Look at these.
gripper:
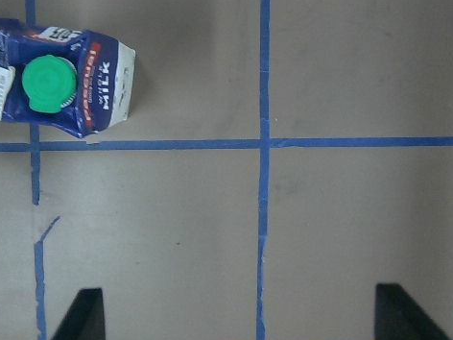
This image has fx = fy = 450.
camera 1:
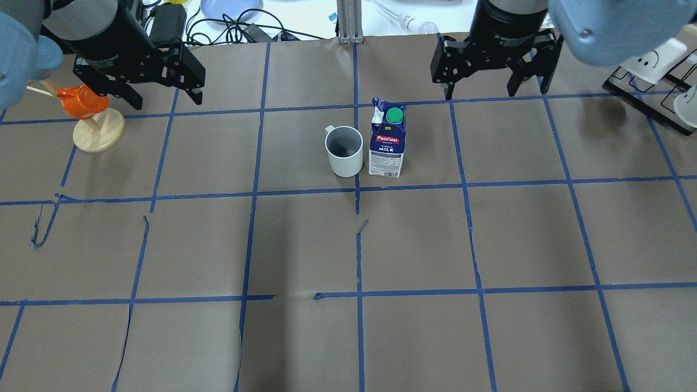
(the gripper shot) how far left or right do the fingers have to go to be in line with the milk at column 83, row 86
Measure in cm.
left 9.7
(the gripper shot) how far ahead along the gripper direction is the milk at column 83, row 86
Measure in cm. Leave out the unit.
16.2
